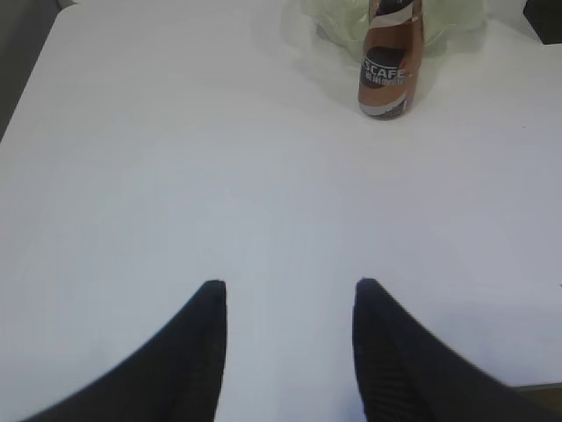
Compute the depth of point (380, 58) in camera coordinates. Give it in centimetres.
Approximately 40.7 cm.

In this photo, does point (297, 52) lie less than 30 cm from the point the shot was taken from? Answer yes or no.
no

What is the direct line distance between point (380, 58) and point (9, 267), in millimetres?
roughly 387 mm

